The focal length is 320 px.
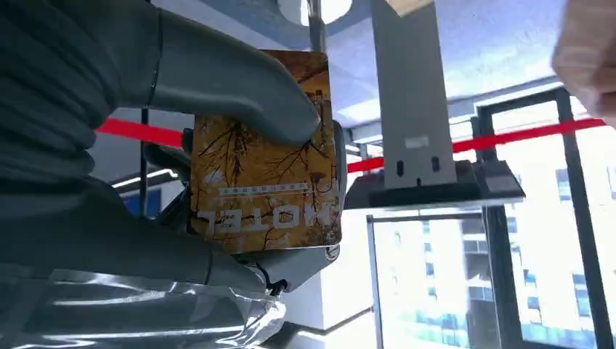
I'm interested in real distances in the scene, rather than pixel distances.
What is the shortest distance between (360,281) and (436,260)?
2.683ft

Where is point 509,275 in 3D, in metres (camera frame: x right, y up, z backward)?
(1.824, -0.900, -2.830)

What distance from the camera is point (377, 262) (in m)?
3.60

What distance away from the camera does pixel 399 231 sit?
349.8cm

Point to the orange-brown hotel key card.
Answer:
(264, 156)

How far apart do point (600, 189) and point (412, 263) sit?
1.73 meters

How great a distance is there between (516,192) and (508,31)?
157.7 cm

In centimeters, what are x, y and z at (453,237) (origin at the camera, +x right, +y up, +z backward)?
(147.2, -61.5, -318.4)

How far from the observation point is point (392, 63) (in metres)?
1.01

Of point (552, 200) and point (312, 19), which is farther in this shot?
point (552, 200)

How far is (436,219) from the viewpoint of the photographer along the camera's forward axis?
10.816ft

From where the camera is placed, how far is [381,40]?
1039mm

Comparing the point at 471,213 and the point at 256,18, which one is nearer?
the point at 256,18

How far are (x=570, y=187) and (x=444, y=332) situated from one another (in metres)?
1.78

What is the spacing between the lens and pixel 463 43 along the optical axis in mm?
2021

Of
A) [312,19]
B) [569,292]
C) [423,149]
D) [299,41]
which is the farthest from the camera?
[569,292]

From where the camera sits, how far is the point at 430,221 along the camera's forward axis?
3.33 m

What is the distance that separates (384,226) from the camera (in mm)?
3592
